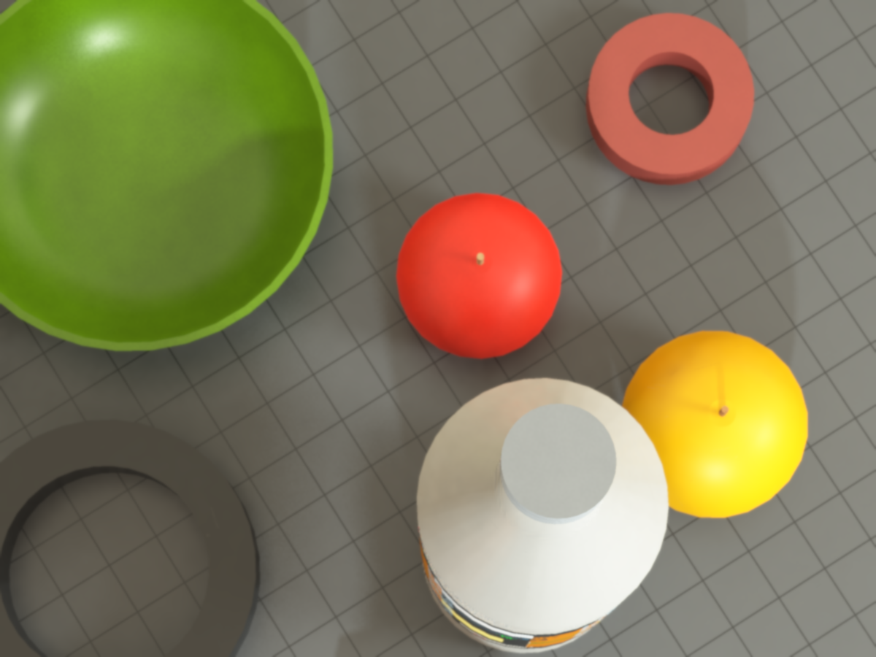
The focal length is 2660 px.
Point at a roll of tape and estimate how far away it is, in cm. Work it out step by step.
Position in the image: (688, 53)
Opposite edges: (635, 178), (702, 20)
Size in the image = √((702 − 635)² + (178 − 20)²) = 172 px
Actual size ≈ 6.4 cm
Depth = focal length × actual size / size in the image = 2660 × 6.4 / 172 = 99.0 cm
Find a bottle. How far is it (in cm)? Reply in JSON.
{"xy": [538, 513], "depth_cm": 68.8}
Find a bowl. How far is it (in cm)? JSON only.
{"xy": [154, 166], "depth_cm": 100.7}
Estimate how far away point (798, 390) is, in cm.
95.3
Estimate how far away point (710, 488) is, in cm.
93.9
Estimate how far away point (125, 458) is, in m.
0.969
